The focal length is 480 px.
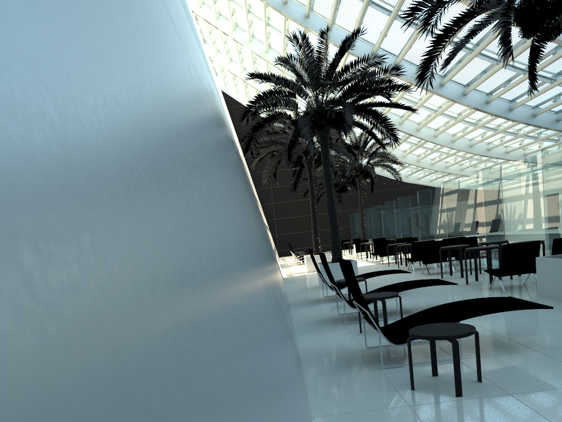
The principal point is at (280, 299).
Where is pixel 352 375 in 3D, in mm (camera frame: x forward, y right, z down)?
(4887, 731, 764)

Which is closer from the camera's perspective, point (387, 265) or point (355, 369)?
point (355, 369)

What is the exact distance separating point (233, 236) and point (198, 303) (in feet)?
4.91

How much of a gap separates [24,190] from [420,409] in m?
3.72

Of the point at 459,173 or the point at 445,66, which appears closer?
the point at 445,66

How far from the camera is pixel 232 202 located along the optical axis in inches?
132

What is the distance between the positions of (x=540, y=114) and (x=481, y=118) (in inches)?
123

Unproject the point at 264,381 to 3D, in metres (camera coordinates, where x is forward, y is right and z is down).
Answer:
(1.70, -0.06, 0.29)

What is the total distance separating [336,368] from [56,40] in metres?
4.72

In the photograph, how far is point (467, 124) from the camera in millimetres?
21651

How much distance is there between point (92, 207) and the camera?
23.3 inches

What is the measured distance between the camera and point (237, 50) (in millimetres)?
26331

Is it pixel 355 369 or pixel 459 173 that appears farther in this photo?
pixel 459 173

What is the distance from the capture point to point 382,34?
54.1 feet

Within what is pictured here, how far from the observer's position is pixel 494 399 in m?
3.81

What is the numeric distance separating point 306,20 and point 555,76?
898 cm

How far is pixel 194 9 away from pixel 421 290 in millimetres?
20719

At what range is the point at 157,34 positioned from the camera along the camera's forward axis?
217 cm

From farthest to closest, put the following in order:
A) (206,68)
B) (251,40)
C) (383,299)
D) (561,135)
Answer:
(251,40) > (561,135) > (206,68) > (383,299)

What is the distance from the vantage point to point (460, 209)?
1540 centimetres

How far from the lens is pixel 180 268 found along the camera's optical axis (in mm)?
969

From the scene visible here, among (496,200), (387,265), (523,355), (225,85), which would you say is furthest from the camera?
(225,85)

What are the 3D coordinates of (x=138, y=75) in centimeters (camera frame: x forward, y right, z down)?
(127, -38, -59)
